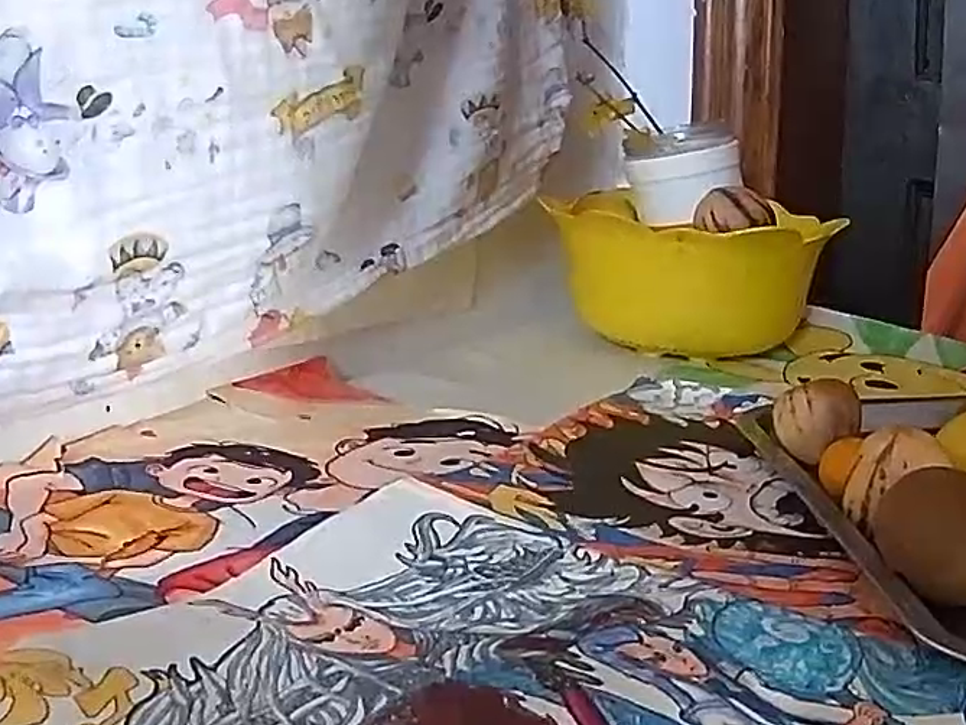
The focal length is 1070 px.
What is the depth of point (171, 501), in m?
0.451
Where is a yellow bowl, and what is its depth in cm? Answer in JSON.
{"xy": [651, 286], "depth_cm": 67.7}
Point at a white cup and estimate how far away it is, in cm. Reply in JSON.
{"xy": [683, 163], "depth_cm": 66.9}
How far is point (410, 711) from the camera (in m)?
0.293
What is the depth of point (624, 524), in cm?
45.0
